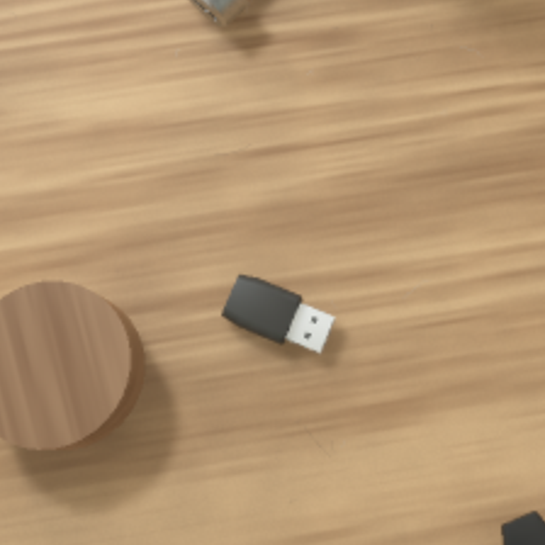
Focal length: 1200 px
The estimated depth of pixel (98, 135) from the camera is 40.1 cm.
Straight-line distance, the plug near (276, 315) to the cylinder near (54, 366): 6.8 cm.
From where the picture was taken, the plug near (276, 315) is about 37.7 cm away.
Looking through the camera, the cylinder near (54, 366) is about 36.6 cm away.
Pixel (212, 346) is at a depth of 38.7 cm.
